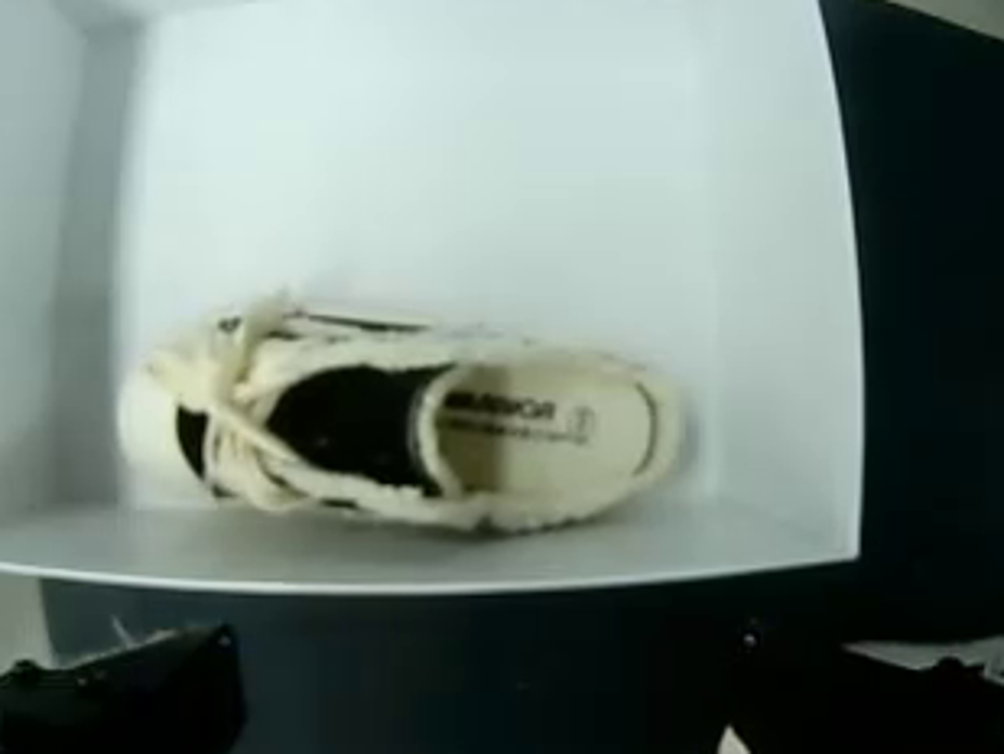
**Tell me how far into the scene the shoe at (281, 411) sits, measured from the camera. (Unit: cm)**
28.2

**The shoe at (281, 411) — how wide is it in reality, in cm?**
7.6

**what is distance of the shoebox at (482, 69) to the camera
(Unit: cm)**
34.1

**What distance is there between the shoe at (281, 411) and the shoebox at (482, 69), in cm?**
21.0

